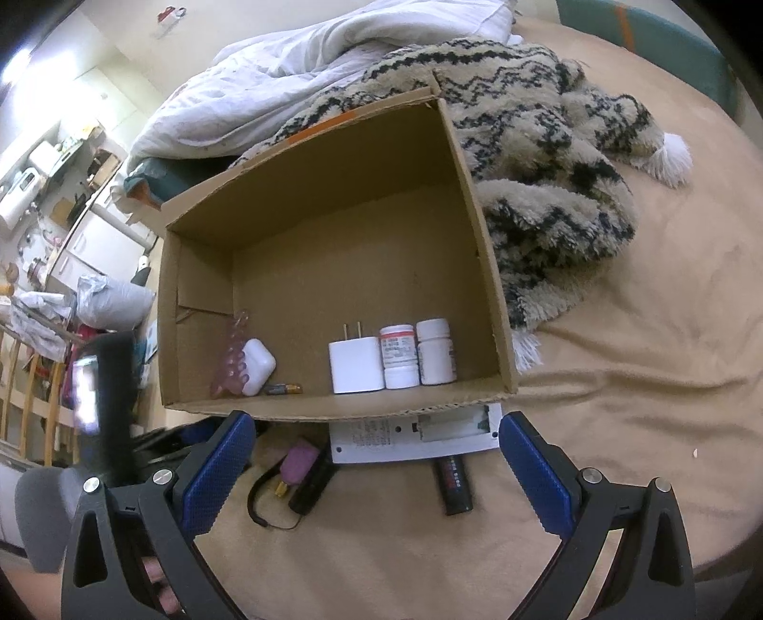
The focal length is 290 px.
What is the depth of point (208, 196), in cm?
20.6
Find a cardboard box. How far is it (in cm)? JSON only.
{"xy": [353, 220], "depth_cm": 26.8}
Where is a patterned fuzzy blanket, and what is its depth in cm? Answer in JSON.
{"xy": [539, 132], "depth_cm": 17.8}
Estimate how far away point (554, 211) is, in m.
0.172
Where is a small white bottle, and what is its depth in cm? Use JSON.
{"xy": [435, 345], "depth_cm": 21.0}
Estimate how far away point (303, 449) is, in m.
0.230
